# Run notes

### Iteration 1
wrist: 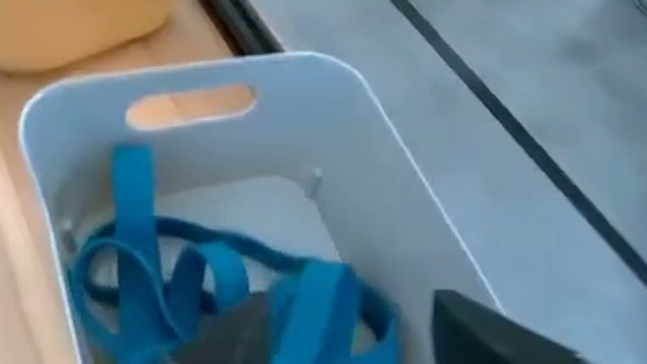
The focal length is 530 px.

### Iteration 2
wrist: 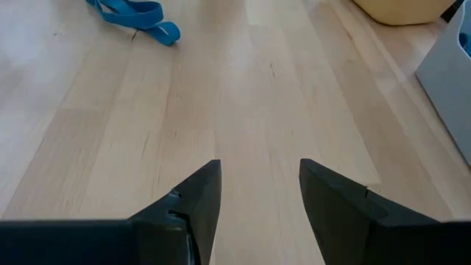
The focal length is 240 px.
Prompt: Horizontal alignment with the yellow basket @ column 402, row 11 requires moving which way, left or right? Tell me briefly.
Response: Right.

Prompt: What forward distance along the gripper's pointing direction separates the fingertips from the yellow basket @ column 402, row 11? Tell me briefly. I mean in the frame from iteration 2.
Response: Close to 28.4 cm.

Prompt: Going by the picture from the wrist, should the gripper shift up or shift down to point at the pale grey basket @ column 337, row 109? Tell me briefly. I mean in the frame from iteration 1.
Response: Up, as the camera sees it.

